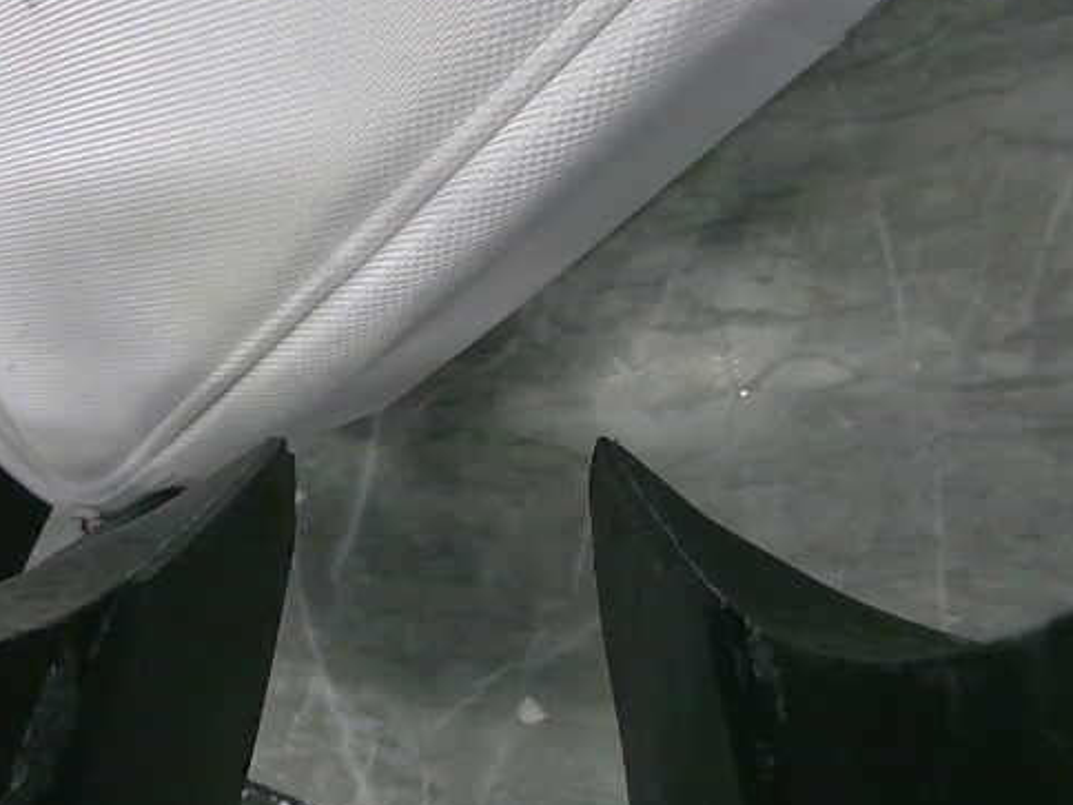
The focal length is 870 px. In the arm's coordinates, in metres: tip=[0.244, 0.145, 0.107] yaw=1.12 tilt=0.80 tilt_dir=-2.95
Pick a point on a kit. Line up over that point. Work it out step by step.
Kit: pixel (256, 92)
Going straight down, the gripper lands at: (646, 345)
Offset right in the picture ≈ -0.039 m
Offset up in the picture ≈ 0.061 m
Picture right, in the arm's axes = (cos(yaw), sin(yaw)) = (cos(1.12), sin(1.12)) = (0.436, 0.900)
Picture up, in the arm's axes = (-sin(yaw), cos(yaw)) = (-0.900, 0.436)
Move = offset right × picture right + offset up × picture up = -0.039 × (0.436, 0.900) + 0.061 × (-0.900, 0.436) = (-0.072, -0.009) m
Goal = tip + move = (0.244, 0.145) + (-0.072, -0.009) = (0.172, 0.136) m
Length of the move = √((-0.072)² + (-0.009)²) = 0.073 m
Lined up to begin with (within 0.02 m)? 0.073 ≥ 0.02, so no
